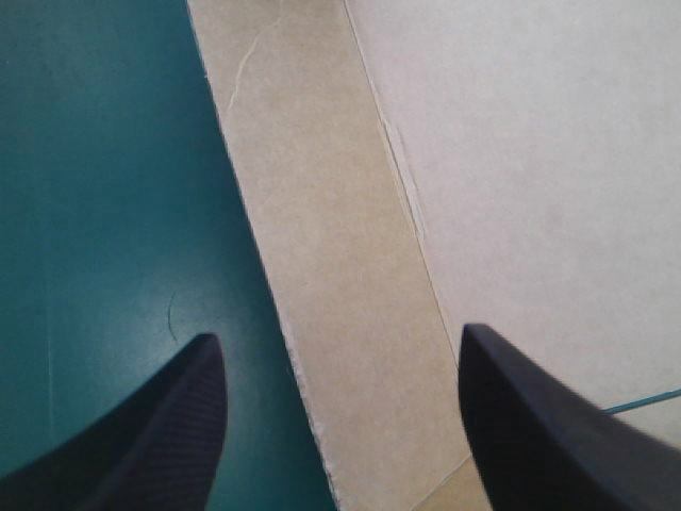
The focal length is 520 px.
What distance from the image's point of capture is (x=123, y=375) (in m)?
0.30

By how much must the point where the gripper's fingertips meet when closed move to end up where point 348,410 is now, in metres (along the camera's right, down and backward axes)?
(0.003, 0.048, -0.111)

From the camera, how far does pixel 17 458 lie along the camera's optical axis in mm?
307

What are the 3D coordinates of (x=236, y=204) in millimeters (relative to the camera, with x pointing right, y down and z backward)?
(-57, -14, -300)

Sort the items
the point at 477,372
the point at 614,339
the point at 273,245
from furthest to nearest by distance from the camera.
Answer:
the point at 614,339, the point at 273,245, the point at 477,372

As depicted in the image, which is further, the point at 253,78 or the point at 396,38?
the point at 396,38

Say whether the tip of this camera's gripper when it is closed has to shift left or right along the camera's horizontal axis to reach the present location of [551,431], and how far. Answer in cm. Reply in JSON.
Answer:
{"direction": "right", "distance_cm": 2.9}

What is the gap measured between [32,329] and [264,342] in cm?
13.7

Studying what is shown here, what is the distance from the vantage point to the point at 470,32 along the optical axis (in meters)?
0.29

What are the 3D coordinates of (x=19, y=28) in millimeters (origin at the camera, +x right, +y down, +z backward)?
(-188, -119, -315)

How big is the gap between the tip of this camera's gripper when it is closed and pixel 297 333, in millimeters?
107

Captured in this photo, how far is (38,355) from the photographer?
30.8 centimetres

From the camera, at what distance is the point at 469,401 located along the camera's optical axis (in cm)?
11.1

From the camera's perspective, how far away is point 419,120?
292mm

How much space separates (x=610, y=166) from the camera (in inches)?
11.09

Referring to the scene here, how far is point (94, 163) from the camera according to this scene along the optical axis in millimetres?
308

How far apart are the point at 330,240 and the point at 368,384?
0.07 meters

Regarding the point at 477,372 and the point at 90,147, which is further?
the point at 90,147

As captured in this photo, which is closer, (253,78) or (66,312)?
(253,78)

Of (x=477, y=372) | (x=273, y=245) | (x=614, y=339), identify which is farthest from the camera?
(x=614, y=339)

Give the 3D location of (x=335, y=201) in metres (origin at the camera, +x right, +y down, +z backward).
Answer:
(-0.001, -0.013, -0.256)

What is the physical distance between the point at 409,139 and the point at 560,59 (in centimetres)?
9.1

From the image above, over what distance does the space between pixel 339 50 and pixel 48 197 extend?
18.9 centimetres

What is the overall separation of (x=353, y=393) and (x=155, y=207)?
0.515 ft

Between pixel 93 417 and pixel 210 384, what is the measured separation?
0.793 feet

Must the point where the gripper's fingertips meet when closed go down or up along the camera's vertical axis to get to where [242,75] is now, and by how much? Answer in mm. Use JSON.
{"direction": "up", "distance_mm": 101}

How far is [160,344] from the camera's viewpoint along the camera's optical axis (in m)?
0.30
